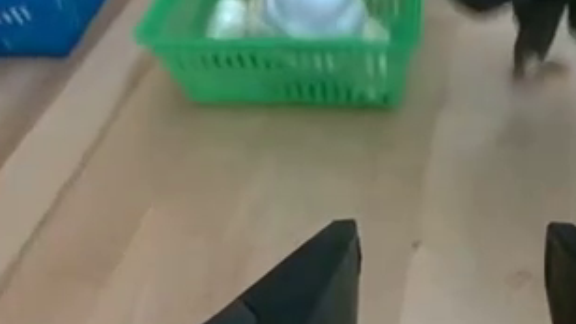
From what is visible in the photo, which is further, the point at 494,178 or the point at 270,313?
the point at 494,178

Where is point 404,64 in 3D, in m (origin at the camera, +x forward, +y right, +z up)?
(0.317, 0.063, 0.052)

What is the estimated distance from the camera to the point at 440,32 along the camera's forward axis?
1.303 ft

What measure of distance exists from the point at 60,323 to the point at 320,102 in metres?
0.173

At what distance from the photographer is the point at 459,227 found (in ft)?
0.960

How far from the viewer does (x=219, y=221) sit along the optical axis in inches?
12.61

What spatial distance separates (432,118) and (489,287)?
11.3 centimetres

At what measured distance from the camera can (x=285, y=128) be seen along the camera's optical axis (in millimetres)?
357

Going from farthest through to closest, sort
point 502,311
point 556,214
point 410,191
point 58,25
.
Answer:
point 58,25 > point 410,191 > point 556,214 > point 502,311

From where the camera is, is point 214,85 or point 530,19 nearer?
point 530,19

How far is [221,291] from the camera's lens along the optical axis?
11.55 inches

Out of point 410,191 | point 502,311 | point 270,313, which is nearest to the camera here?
point 270,313

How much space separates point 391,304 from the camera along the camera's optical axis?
0.273m

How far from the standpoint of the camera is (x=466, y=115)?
0.342 meters

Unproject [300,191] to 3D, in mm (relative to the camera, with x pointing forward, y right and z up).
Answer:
(325, 8, -16)

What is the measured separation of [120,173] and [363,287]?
0.507ft

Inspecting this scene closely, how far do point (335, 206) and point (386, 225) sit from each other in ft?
0.095

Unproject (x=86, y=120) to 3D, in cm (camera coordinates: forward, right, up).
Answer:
(38.7, -11.7, 2.5)

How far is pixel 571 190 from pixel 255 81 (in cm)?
18.4

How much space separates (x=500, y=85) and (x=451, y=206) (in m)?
0.099

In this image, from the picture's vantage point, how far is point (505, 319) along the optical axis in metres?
0.258

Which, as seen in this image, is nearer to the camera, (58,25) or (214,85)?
(214,85)

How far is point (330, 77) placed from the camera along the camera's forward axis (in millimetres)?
336
